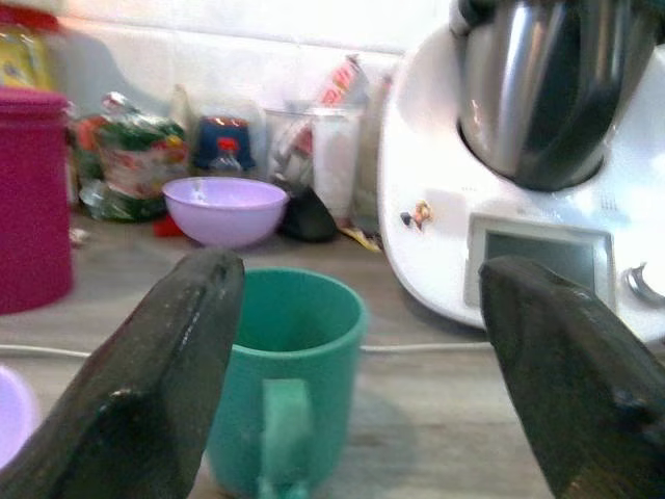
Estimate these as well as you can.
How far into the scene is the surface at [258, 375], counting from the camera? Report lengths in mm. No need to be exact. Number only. 169
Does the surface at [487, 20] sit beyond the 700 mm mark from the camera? no
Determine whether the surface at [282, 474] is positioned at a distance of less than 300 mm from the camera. yes
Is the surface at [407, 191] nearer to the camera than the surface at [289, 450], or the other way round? surface at [289, 450]
